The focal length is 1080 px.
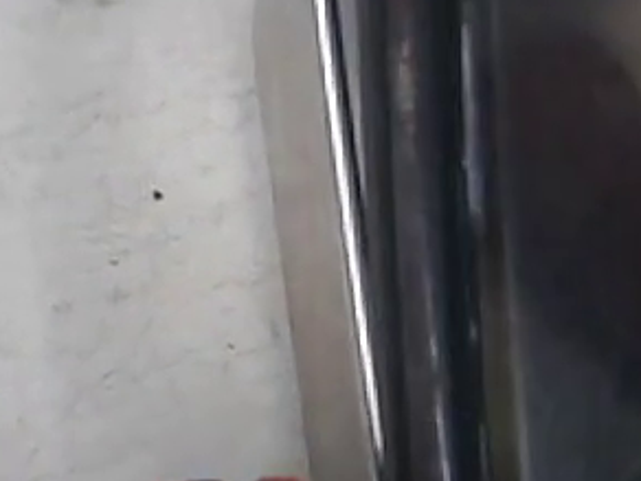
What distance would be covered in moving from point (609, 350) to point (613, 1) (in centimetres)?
7.0

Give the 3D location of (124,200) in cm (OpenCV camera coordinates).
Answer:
(-3.5, -0.7, 18.8)

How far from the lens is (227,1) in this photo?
19.9cm

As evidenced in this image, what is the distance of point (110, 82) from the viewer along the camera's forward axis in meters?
0.189

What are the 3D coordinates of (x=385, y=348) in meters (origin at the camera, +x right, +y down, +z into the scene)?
(0.008, 0.013, 0.135)

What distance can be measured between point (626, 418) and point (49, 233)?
117mm

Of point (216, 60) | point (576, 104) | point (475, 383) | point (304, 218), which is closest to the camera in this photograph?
point (475, 383)

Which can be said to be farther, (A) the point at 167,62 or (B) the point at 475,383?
(A) the point at 167,62

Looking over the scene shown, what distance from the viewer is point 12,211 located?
0.181 m

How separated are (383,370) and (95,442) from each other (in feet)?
0.227

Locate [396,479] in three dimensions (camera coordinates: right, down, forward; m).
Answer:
(0.009, 0.030, 0.134)

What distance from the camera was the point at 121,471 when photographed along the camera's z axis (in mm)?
184

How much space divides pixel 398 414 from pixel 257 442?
6.4cm

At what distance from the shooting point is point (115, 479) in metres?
0.183

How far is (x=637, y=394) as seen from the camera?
0.218 m

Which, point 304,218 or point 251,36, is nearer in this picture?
point 304,218

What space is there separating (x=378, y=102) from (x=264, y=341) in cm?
7.0

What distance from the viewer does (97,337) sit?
0.184 metres

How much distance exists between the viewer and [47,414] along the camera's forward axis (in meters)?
0.180

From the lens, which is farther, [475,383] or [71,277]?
[71,277]

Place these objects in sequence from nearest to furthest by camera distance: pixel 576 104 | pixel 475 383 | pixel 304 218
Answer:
1. pixel 475 383
2. pixel 304 218
3. pixel 576 104

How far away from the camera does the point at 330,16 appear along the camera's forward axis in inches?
5.39

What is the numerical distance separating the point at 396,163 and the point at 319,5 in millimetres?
22
